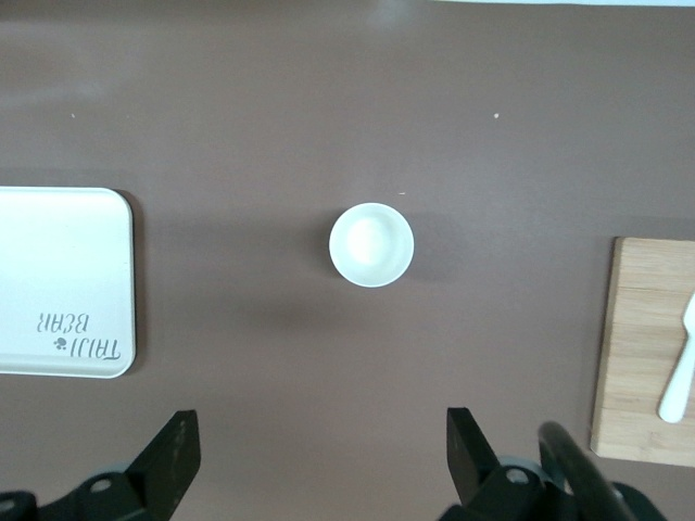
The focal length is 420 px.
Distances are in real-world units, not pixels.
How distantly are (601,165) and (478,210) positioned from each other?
0.439 ft

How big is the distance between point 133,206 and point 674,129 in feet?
1.936

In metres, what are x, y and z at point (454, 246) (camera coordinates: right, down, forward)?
(0.113, -0.017, 0.456)

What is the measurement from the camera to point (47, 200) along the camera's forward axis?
486 mm

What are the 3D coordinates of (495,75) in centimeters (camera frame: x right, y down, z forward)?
(15.2, -19.6, 43.7)

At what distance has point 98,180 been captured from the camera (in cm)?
48.1

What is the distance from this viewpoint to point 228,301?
0.481 metres

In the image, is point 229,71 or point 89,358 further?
point 89,358

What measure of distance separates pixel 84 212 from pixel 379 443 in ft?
1.418

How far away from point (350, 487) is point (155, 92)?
19.80 inches

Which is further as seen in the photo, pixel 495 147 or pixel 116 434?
pixel 116 434

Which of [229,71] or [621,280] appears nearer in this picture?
[621,280]

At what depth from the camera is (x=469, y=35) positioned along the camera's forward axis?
1.430 ft

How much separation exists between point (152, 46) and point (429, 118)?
0.317 m

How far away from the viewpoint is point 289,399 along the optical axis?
484mm

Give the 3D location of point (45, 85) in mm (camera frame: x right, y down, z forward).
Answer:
(-350, -203, 477)

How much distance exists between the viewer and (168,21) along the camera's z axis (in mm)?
460

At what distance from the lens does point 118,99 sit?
47.2cm

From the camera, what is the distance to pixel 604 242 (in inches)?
17.40

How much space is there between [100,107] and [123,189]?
0.313 feet

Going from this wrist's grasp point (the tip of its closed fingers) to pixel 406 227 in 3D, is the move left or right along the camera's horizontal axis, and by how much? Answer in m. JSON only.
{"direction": "right", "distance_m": 0.062}

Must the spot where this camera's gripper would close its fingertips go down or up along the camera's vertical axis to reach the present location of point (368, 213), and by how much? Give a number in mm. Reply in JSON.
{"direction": "up", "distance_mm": 106}

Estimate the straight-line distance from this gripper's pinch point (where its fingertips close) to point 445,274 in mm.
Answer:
320

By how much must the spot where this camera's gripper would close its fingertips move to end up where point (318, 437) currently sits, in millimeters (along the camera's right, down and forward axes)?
(-26, 144, 320)

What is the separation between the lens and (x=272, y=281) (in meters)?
0.475
